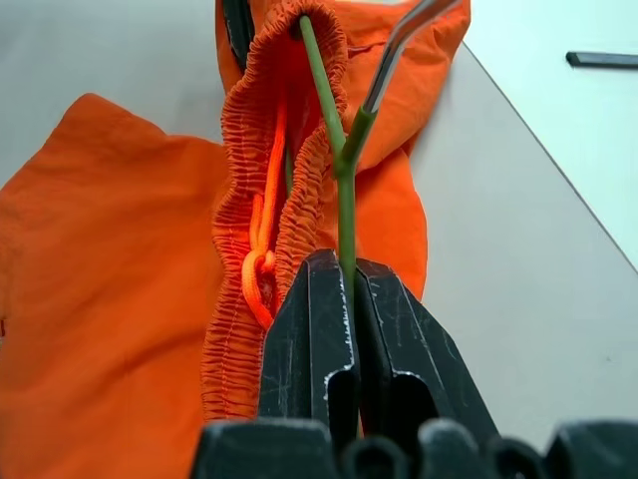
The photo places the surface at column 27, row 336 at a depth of 7.5in.
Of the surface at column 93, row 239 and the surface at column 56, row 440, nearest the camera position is the surface at column 56, row 440.
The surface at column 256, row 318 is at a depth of 4.9in.
